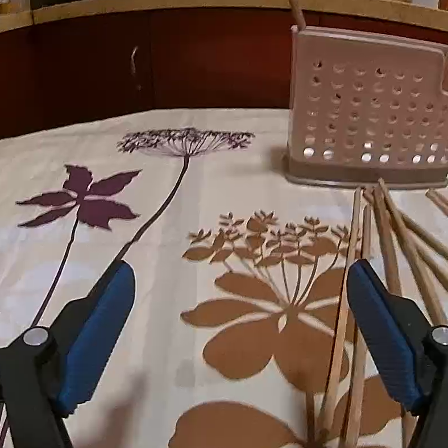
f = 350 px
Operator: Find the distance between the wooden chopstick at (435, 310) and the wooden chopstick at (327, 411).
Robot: ~102 millimetres
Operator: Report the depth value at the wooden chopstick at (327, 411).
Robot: Its depth is about 145 millimetres.
